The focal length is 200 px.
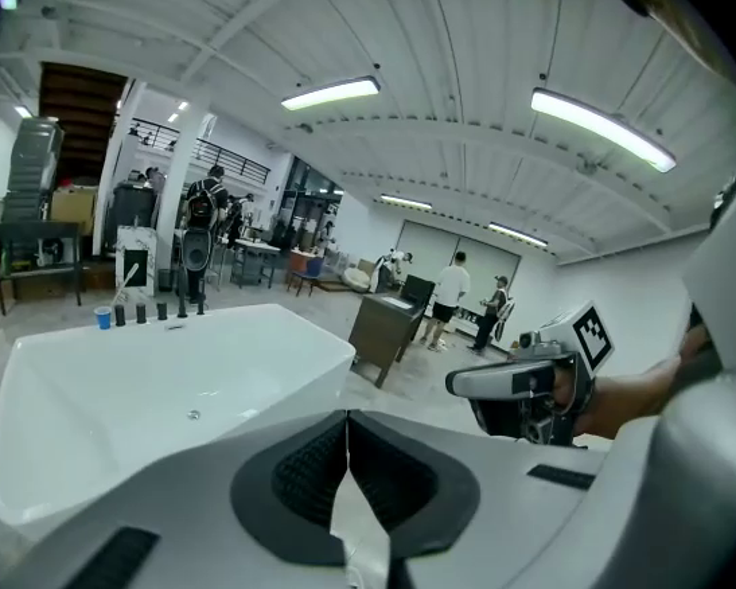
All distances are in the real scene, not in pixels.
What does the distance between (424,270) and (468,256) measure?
1.210 metres

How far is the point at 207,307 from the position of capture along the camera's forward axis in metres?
2.029

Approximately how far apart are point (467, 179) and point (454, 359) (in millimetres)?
3019

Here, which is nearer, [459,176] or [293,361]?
[293,361]

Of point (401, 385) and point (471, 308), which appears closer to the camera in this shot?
point (401, 385)

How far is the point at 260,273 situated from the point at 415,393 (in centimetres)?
328.7

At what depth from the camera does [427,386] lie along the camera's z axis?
2091mm

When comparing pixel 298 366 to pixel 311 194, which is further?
pixel 311 194

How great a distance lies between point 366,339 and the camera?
5.943 ft

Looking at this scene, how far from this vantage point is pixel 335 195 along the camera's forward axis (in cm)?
469.2

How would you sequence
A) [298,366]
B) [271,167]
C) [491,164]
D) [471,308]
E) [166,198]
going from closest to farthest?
[298,366] < [166,198] < [491,164] < [271,167] < [471,308]

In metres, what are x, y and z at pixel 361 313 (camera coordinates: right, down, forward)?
(-0.060, 0.176, 1.827)

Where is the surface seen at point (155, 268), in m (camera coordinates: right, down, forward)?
(-2.690, -0.410, 1.805)

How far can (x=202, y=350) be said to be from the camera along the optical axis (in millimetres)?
648

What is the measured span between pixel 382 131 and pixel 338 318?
9.121ft

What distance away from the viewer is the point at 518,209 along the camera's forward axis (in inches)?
129.37

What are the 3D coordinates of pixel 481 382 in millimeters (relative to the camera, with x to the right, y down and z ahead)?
(104, 78, 165)

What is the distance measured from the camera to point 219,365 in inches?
24.43

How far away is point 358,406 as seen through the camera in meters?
1.438

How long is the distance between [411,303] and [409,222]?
11.410ft

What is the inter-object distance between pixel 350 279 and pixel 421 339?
2534 millimetres

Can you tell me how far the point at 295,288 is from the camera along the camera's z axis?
408.9 centimetres

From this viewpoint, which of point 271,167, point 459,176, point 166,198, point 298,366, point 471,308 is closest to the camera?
point 298,366
